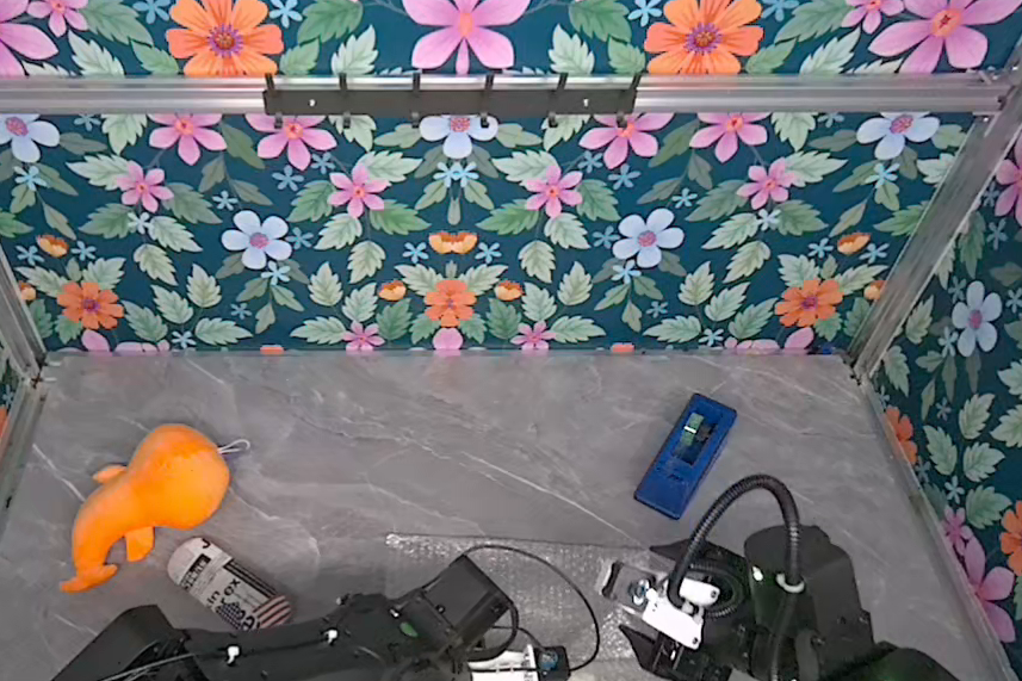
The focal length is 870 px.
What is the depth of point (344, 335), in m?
1.24
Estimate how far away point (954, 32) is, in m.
0.92
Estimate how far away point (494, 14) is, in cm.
89.4
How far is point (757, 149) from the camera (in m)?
1.02
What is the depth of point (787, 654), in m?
0.60
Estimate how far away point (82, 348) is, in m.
1.26
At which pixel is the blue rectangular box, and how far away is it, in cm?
(681, 468), 104.1 cm
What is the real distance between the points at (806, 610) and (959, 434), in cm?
64.5
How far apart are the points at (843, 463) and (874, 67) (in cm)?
46.7
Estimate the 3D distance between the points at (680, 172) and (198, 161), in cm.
57.3
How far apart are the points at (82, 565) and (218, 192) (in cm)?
47.2
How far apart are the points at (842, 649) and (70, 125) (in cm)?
92.2
